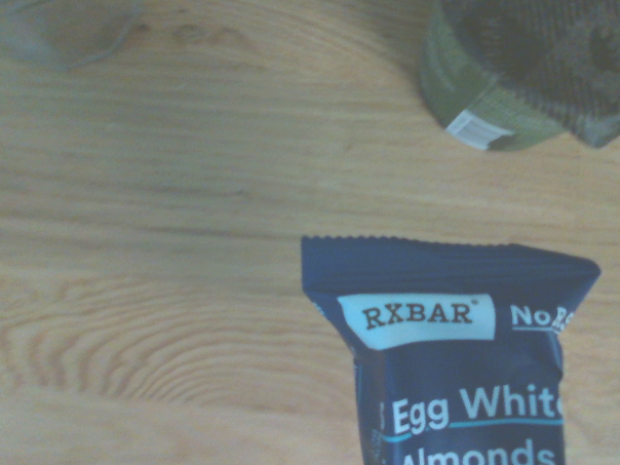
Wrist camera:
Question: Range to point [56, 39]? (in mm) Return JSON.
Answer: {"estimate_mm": 242}

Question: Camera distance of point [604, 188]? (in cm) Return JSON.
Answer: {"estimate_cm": 27.3}

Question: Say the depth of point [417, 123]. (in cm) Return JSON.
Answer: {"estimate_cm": 26.7}

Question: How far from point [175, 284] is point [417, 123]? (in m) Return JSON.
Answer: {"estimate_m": 0.123}

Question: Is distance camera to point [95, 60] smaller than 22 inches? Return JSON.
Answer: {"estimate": true}

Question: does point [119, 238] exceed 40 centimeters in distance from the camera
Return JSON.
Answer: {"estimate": false}

